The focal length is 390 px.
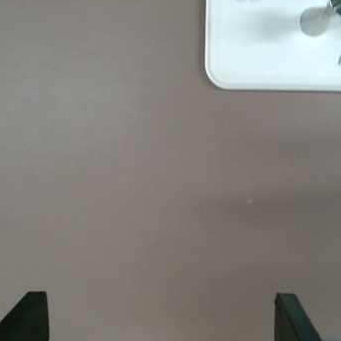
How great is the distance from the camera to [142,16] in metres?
0.538

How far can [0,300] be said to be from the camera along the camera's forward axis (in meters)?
0.600

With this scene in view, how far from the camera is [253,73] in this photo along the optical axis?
0.541 meters

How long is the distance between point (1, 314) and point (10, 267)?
7.8 cm

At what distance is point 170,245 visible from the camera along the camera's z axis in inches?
22.91

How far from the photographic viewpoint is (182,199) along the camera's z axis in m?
0.572

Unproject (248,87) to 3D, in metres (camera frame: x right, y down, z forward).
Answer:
(0.110, -0.118, 0.543)

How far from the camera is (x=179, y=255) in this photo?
22.99 inches

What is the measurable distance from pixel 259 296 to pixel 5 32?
536mm

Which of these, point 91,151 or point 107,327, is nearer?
point 91,151

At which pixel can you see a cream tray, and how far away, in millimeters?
(262, 56), 539 millimeters

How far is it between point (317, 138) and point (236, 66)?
15.7cm

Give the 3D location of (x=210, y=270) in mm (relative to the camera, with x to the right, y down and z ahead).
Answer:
(60, 152, 586)

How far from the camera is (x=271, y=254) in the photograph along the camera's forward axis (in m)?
0.580

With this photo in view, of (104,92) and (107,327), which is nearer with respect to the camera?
(104,92)

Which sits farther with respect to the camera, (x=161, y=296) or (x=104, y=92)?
(x=161, y=296)

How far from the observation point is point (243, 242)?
22.78 inches

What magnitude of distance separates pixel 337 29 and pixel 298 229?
0.294 m
